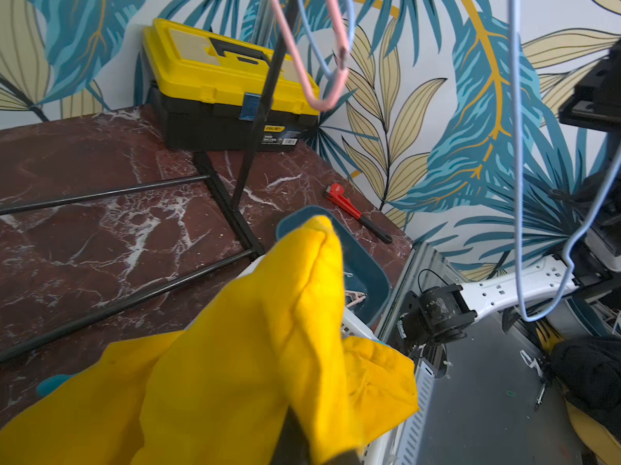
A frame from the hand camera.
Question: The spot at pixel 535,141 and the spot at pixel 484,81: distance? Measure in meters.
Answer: Roughly 0.160 meters.

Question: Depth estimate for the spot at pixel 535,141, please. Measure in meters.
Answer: That's 0.547 meters.

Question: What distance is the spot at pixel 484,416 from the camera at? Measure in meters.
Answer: 0.524 meters from the camera.

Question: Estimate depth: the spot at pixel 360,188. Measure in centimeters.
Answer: Maybe 83.1 centimeters.

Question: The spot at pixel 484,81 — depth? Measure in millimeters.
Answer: The camera is 546 millimeters from the spot at pixel 484,81.

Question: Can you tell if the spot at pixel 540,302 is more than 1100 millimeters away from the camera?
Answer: no

